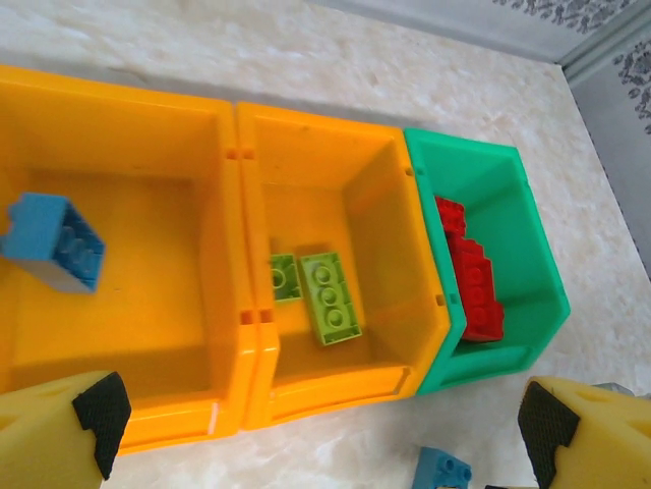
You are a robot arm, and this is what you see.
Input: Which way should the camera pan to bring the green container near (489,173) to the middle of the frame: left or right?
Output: Right
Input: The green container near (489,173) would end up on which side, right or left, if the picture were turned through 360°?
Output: Right
